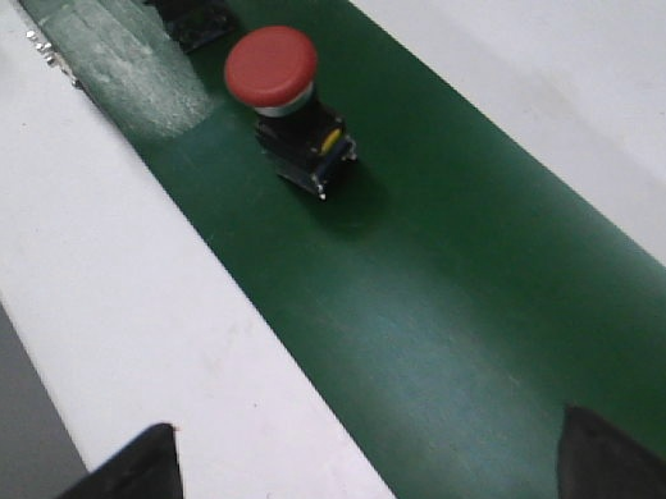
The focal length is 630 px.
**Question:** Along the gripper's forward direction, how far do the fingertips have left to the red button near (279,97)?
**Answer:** about 159 mm

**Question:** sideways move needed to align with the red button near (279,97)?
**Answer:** left 37 mm

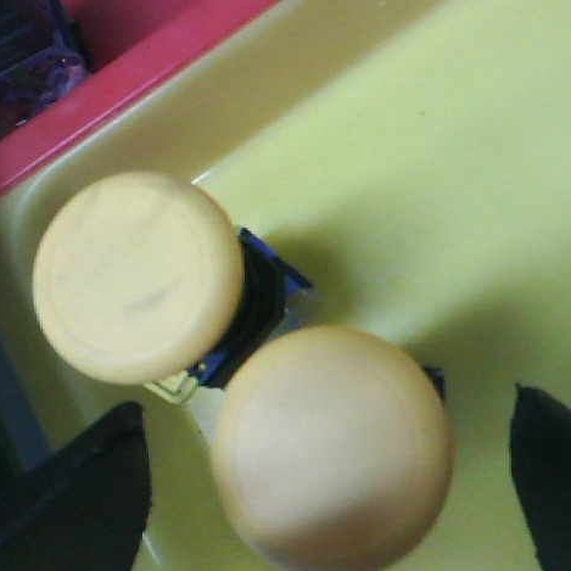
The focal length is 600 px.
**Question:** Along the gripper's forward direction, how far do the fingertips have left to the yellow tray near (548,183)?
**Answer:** about 73 mm

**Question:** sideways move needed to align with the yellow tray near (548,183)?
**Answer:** right 61 mm

